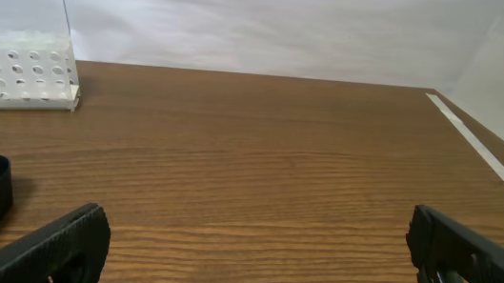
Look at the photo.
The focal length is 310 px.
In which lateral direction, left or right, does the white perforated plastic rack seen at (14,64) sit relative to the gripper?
left
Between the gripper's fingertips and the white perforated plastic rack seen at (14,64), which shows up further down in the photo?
the gripper's fingertips
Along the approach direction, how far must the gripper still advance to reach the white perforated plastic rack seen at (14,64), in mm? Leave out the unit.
298
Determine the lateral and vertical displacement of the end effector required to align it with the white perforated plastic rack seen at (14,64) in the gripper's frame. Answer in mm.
left by 309, down by 40
